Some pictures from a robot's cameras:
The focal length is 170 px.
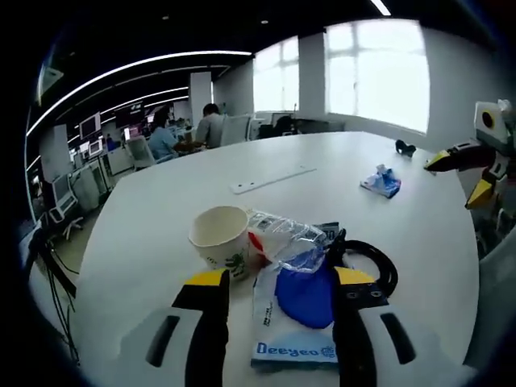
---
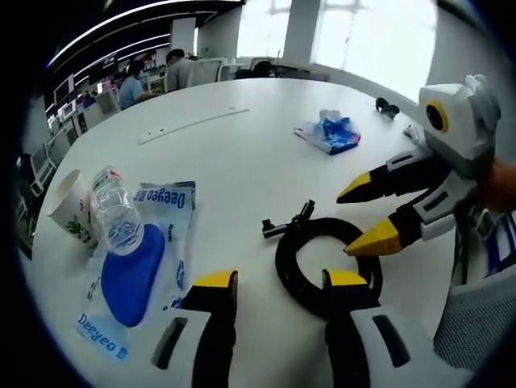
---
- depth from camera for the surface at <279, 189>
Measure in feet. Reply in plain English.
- About 0.7 feet.
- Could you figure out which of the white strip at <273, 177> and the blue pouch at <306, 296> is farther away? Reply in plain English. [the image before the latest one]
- Looks like the white strip.
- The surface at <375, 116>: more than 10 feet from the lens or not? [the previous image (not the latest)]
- No.
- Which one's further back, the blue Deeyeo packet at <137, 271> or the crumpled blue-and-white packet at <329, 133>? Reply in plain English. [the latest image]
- The crumpled blue-and-white packet is further away.
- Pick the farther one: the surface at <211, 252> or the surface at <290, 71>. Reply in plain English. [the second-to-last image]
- The surface at <290, 71> is the farther one.
